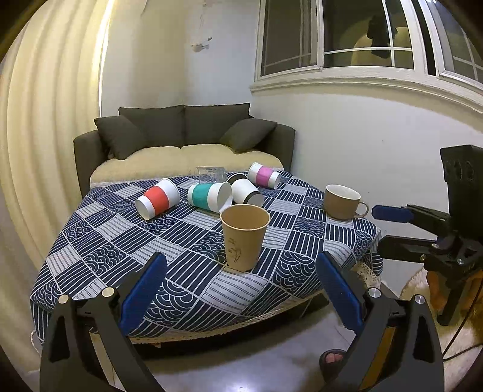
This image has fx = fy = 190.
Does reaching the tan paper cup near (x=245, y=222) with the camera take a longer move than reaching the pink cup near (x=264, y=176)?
No.
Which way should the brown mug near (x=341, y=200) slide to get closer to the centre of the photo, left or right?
Left.
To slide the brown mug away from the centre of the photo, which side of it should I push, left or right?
Left.
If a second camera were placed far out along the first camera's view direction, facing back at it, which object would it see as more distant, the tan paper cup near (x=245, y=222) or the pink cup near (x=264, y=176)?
The tan paper cup.
